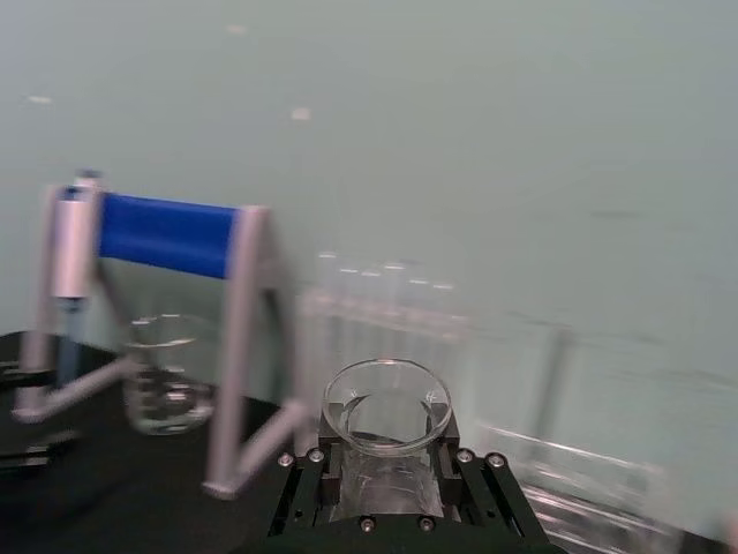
(1) Compute the depth of the surface at (685,75) in camera coordinates. I need it in centimetres. Number only.
Solution: 33.5
(2) Give the 3D distance separating the surface at (368,329) and the surface at (234,386). I need it in centimetres. Number only.
Solution: 15.0
(3) Distance from the surface at (303,87) to the surface at (144,237) in centimetres? Number only.
Solution: 22.7
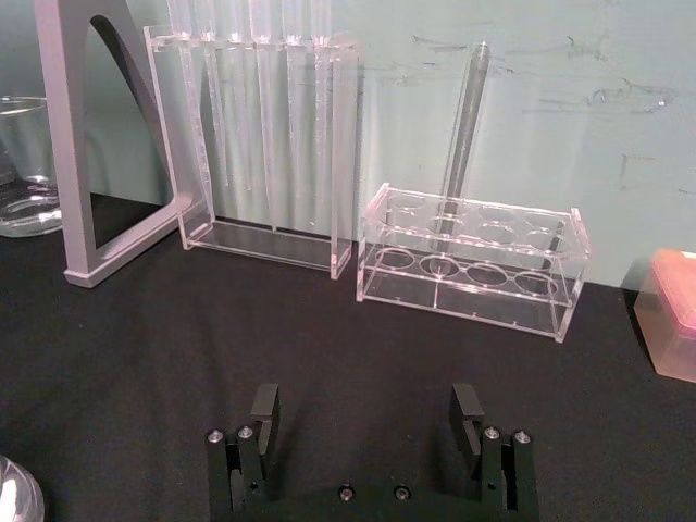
(4) Compute the depth of the surface at (233,213) in camera coordinates. I need it in centimetres. Number only.
Solution: 46.2
(5) Give the 3D distance separating the surface at (384,16) and the surface at (120,408). I need it in centimetres. Number only.
Solution: 32.6
(6) Distance from the surface at (133,84) to the surface at (168,387) in centimetres? Number only.
Solution: 26.7
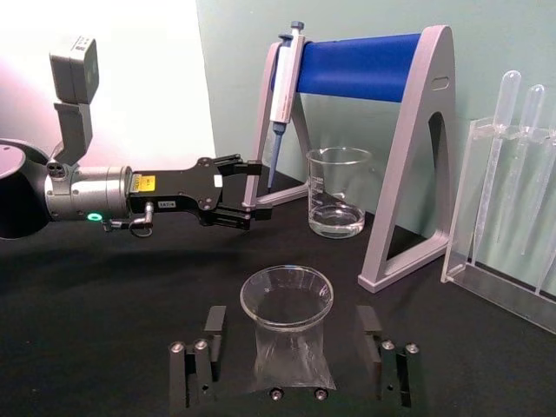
(7) Compute the depth of the surface at (29,293) in camera coordinates. I need it in centimetres. Number only.
Solution: 41.7
(8) Give the 3D distance separating the surface at (129,22) and the surface at (298,372). I need it in centimetres. Number only.
Solution: 99.1
(9) Distance from the surface at (29,293) to the surface at (241,129) in centimetres? Number only.
Solution: 62.8
